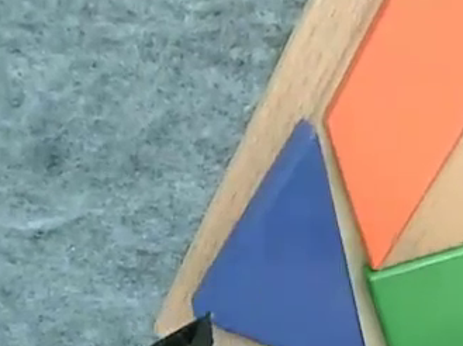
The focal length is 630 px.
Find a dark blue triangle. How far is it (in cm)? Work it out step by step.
Pixel: (289, 272)
Edge pixels: (201, 281), (344, 249)
Apparent size = √((344 − 201)² + (281 − 249)²) = 147 px
Actual size ≈ 3.3 cm
Depth = focal length × actual size ÷ apparent size = 630 × 3.3 ÷ 147 = 14.1 cm
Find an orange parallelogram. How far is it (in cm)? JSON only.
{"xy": [415, 90], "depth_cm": 12.3}
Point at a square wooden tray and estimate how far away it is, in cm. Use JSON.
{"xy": [282, 90], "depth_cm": 12.7}
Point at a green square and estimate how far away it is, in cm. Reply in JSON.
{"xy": [451, 307], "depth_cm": 14.0}
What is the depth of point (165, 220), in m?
0.144
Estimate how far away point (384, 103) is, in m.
0.124
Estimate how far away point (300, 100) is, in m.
0.129
